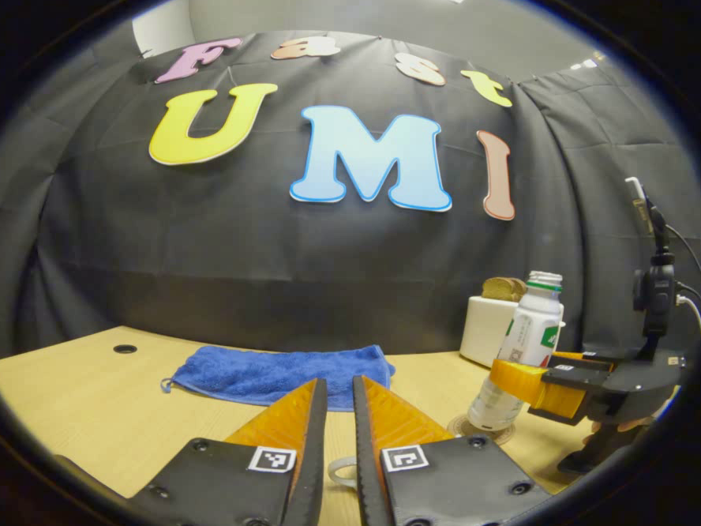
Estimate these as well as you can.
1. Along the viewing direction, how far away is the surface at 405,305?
63.6 centimetres from the camera.
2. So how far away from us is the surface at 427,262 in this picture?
64.2 centimetres or so.
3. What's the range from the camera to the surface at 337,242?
62.2 centimetres from the camera.
